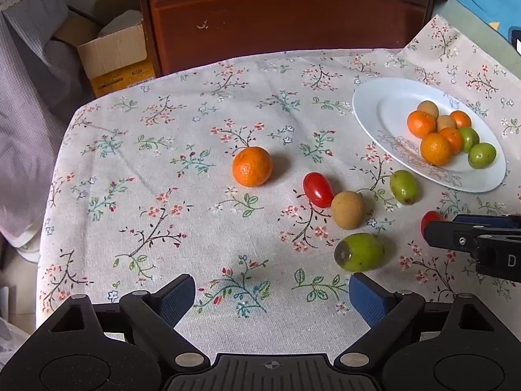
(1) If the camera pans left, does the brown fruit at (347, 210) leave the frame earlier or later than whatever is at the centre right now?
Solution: earlier
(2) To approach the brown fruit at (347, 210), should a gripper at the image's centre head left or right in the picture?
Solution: right
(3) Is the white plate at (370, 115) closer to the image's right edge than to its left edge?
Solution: yes
